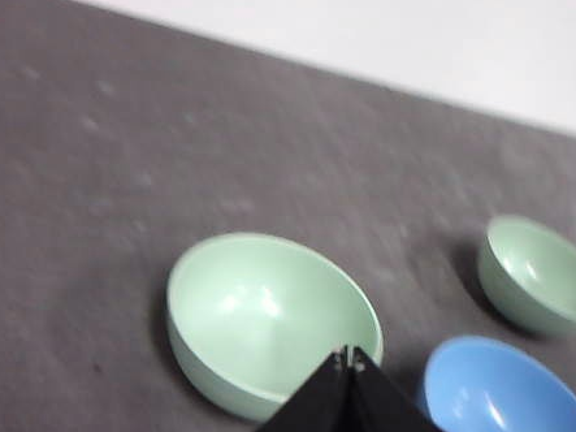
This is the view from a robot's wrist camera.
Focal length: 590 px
(1) What distance separates the blue bowl at (515, 409) from the camera?
Solution: 41.1 centimetres
(2) Tell which is farther away: the mint-green bowl at (273, 322) or the spot at (432, 279).
Solution: the spot at (432, 279)
(3) How far does the grey-green bowl at (545, 276) lie from the point of view of this shot?
Solution: 58.4 centimetres
(4) Camera distance of the spot at (128, 276)?
Solution: 41.7 centimetres
(5) Tell me how far into the scene the spot at (268, 232) sits, measured from the camera.
Solution: 51.2 centimetres
(6) Give me the direct distance from the grey-green bowl at (545, 276) to the mint-green bowl at (273, 322).
Solution: 32.1 centimetres
